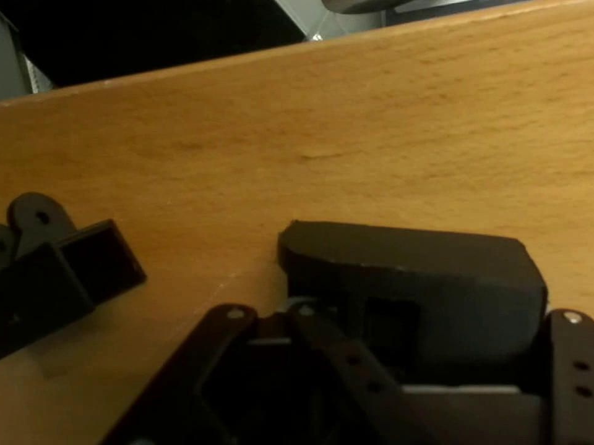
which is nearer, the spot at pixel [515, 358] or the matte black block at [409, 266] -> the spot at pixel [515, 358]
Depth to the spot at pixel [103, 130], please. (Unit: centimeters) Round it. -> 19 centimeters
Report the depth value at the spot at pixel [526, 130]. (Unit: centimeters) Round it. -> 15 centimeters
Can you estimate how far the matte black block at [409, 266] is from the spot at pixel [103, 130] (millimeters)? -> 140 millimeters
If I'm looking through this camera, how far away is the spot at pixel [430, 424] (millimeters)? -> 77 millimeters
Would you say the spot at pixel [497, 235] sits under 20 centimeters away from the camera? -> yes
